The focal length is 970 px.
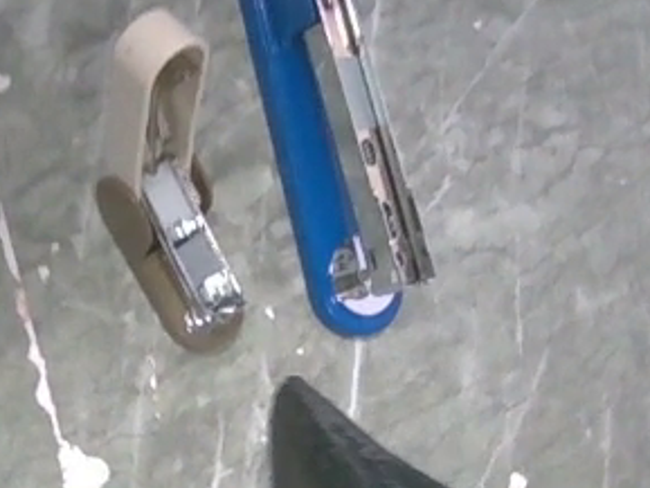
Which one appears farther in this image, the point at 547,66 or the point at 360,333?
the point at 547,66

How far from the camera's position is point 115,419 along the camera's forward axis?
299 mm

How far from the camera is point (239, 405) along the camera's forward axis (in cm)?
32.4

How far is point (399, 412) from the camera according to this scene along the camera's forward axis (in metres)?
0.36

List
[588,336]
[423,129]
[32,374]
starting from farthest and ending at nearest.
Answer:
[588,336] > [423,129] > [32,374]

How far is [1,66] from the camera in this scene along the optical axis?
11.54 inches

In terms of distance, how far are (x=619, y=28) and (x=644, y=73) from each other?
0.02m

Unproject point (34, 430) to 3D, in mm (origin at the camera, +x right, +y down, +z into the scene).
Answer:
(-88, 57, 283)

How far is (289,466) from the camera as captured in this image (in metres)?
0.13

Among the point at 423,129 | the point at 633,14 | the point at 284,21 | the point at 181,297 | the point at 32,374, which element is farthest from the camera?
the point at 633,14

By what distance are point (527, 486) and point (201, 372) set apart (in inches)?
5.79

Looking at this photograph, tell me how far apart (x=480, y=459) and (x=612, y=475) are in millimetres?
70

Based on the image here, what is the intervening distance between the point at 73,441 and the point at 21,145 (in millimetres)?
94

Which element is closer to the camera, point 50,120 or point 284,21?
point 50,120

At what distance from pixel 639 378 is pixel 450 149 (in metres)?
0.13

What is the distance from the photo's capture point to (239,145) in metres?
0.34

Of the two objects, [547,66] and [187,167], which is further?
[547,66]

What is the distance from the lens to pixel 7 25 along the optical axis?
29.6 cm

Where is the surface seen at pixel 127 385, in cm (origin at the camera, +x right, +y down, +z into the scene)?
(-6.3, 4.5, 30.2)

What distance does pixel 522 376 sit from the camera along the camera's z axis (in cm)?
39.6

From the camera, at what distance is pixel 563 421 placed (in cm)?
40.5

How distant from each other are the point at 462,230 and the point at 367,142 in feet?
0.24

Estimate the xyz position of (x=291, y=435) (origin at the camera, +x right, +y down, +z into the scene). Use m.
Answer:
(-0.005, 0.024, 0.125)
